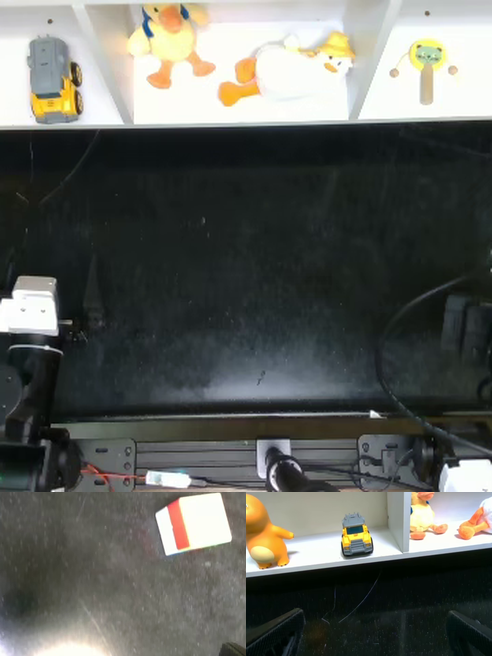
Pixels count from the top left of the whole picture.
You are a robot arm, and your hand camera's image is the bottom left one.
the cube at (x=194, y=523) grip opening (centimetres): 7.0
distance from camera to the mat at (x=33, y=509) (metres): 0.279
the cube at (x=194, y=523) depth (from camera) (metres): 0.271
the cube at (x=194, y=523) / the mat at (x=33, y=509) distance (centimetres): 16.5
